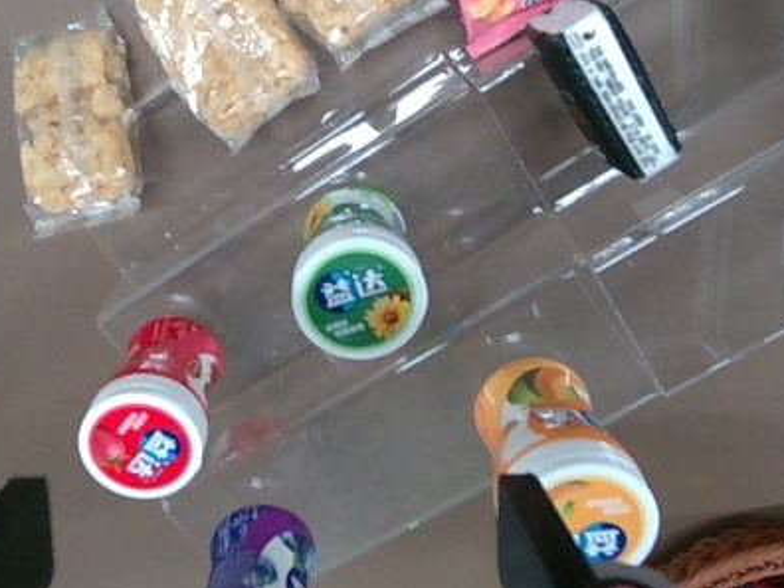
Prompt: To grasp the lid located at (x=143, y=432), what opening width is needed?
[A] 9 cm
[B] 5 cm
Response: B

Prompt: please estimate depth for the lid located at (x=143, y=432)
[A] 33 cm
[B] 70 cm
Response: A

